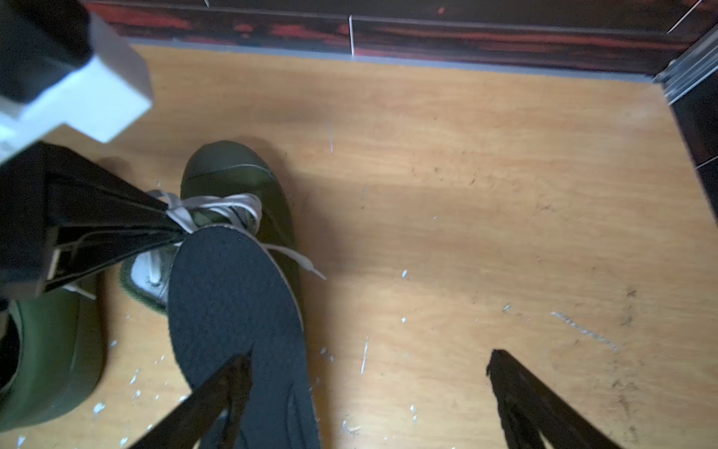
- the insole at (233, 312) ahead of fingertips along the tool axis: 6.3 centimetres.
- sideways alignment to the insole at (233, 312): 8.7 centimetres to the left.
